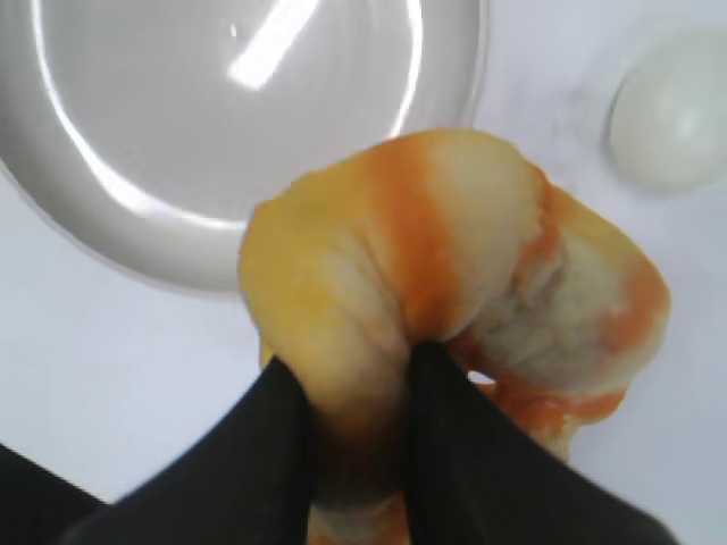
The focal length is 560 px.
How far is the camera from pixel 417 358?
99 mm

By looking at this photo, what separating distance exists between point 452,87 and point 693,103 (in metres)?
0.097

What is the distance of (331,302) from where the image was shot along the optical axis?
0.083 metres

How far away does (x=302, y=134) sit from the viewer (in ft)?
0.763

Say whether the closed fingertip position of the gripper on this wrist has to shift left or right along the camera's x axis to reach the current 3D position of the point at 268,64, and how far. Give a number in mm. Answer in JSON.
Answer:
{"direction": "left", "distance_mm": 39}

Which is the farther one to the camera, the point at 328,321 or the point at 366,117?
the point at 366,117

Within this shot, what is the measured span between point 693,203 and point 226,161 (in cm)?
19.9

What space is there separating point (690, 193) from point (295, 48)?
0.175 metres

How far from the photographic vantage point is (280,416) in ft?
0.269

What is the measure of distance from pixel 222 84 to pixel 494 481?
0.208 meters

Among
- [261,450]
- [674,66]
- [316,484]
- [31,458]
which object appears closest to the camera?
[261,450]

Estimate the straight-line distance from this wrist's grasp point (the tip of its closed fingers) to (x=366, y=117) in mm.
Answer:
135

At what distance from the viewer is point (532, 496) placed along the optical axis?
0.062 m

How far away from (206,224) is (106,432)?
130mm

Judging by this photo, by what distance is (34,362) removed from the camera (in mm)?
285

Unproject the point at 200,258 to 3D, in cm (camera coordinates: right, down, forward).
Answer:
(-7.5, 0.3, 25.3)

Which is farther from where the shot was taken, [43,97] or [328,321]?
[43,97]

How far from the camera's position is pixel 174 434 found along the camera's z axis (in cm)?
28.7

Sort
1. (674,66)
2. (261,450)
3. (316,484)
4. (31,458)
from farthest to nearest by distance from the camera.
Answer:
1. (31,458)
2. (674,66)
3. (316,484)
4. (261,450)

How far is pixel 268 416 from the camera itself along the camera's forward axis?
0.082 meters

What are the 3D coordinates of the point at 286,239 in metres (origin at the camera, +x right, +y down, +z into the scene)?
(-0.013, -0.002, 0.090)

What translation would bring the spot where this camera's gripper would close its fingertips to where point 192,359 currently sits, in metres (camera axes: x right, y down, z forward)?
(-0.084, 0.027, 0.153)

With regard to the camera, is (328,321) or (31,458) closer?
(328,321)

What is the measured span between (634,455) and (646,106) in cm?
16.4

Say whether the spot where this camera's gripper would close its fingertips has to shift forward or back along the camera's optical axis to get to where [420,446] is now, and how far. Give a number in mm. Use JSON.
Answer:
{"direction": "back", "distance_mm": 33}

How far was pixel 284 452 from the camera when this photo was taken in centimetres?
7.3

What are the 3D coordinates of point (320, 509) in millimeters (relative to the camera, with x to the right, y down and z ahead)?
(-8, 44, 96)
